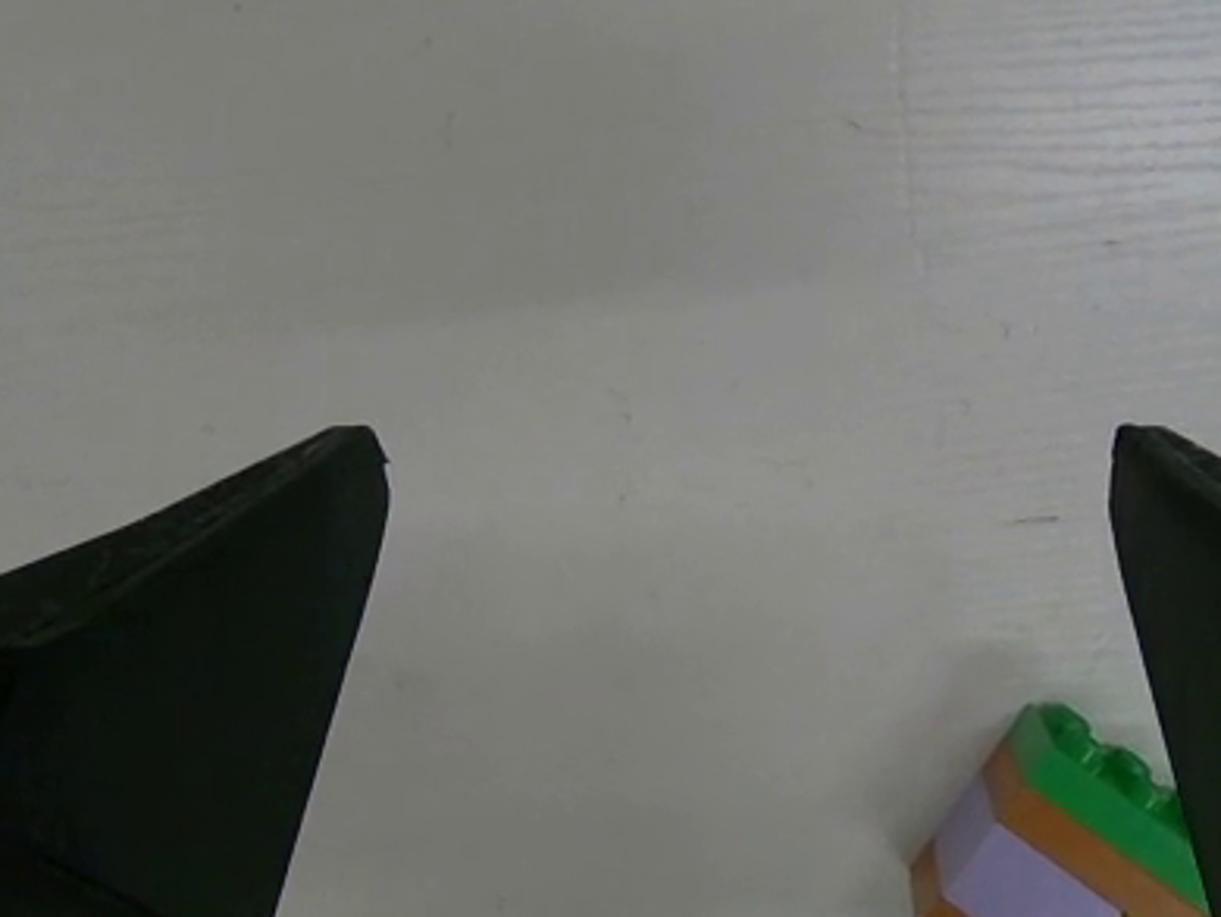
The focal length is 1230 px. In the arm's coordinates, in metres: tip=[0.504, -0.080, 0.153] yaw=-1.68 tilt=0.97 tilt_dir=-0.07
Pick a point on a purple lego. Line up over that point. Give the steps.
Purple lego: at (1022, 896)
Where the gripper would land: (794, 436)
Error right in the picture ≈ 0.046 m
Error up in the picture ≈ -0.092 m
Picture right, in the arm's axes = (cos(yaw), sin(yaw)) = (cos(-1.68), sin(-1.68)) = (-0.109, -0.994)
Picture up, in the arm's axes = (-sin(yaw), cos(yaw)) = (0.994, -0.109)
Move = error right * picture right + error up * picture up = 0.046 * (-0.109, -0.994) + (-0.092) * (0.994, -0.109) = (-0.096, -0.036) m
Goal = tip + move = (0.504, -0.080) + (-0.096, -0.036) = (0.408, -0.116) m
Distance to move = sqrt((-0.096)^2 + (-0.036)^2) = 0.103 m
Lined up before moving (within 0.02 m)? 0.103 >= 0.02, so no
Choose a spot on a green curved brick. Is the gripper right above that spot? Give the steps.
Green curved brick: at (1100, 783)
Where the gripper would land: (794, 436)
Error right in the picture ≈ 0.063 m
Error up in the picture ≈ -0.071 m
Picture right, in the arm's axes = (cos(yaw), sin(yaw)) = (cos(-1.68), sin(-1.68)) = (-0.109, -0.994)
Picture up, in the arm's axes = (-sin(yaw), cos(yaw)) = (0.994, -0.109)
Move = error right * picture right + error up * picture up = 0.063 * (-0.109, -0.994) + (-0.071) * (0.994, -0.109) = (-0.077, -0.055) m
Goal = tip + move = (0.504, -0.080) + (-0.077, -0.055) = (0.427, -0.135) m
Distance to move = sqrt((-0.077)^2 + (-0.055)^2) = 0.095 m
Lined up (within 0.02 m)? 0.095 >= 0.02, so no
